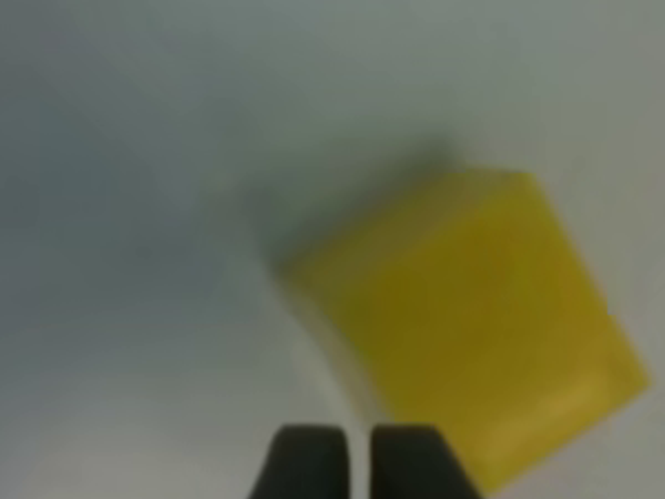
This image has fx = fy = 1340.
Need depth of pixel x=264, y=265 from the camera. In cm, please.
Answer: 25.3cm.
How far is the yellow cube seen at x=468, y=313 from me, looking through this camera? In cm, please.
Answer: Depth: 21.6cm.
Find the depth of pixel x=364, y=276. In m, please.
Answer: 0.214m or so.
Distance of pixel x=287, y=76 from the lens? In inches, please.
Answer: Depth: 9.8in.
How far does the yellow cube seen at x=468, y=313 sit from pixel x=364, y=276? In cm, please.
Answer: My estimate is 1.8cm.
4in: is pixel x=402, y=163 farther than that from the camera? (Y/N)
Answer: Y
